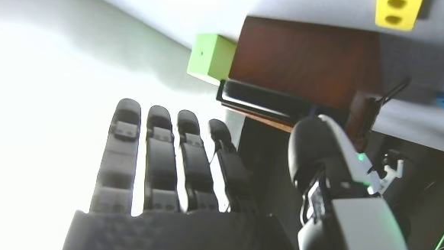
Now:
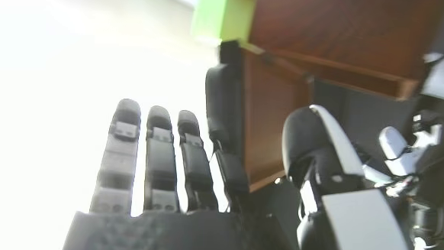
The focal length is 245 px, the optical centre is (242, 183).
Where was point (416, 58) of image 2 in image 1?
[347, 92]
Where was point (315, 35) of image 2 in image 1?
[277, 74]
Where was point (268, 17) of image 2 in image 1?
[245, 60]
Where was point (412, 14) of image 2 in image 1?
[344, 62]
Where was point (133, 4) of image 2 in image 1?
[140, 42]
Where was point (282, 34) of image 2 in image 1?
[254, 71]
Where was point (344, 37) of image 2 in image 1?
[298, 76]
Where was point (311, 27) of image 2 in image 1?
[275, 68]
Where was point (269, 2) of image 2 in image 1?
[246, 49]
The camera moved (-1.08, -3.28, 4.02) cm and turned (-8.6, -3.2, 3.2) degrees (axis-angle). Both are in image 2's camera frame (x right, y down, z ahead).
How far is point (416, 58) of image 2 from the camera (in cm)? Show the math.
Same point in image 1: (347, 92)
Lens distortion: too large to triangulate
Depth by eye ≈ 13.3 cm
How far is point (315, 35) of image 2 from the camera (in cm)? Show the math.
Same point in image 1: (277, 74)
Lens distortion: small
Corrected for the turn = (277, 74) rotated by (8.6, 3.2, -3.2) degrees = (287, 23)
Parallax in x = 287 − 315 = -28 px
Pixels from centre = 287 − 242 = 45 px
Depth = (focal length × move right − pixels from centre × move ahead) ÷ parallax = (245 × (-1.08) − 45 × 4.02) ÷ (-28) = (-264.6 − 180.9) ÷ (-28) = -445.5 ÷ (-28) = 15.9 cm
